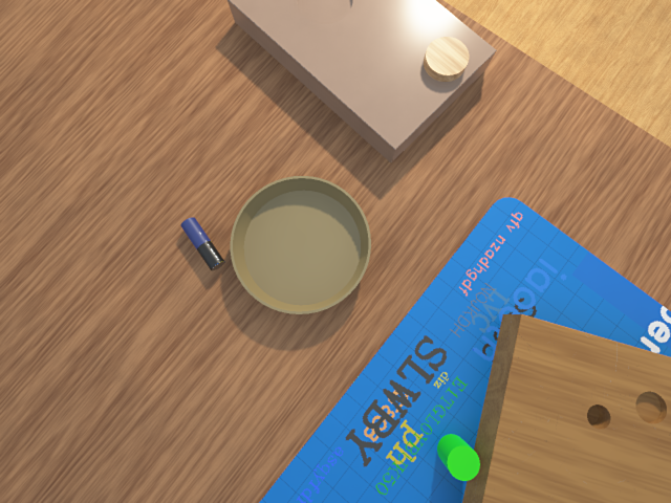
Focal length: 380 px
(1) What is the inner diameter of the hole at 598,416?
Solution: 17 mm
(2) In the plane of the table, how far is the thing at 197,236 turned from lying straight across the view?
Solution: 54 deg
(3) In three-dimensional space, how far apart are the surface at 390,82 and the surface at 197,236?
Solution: 219 mm
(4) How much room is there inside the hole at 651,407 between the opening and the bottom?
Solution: 6 mm
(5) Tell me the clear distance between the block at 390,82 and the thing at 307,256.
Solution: 55 mm
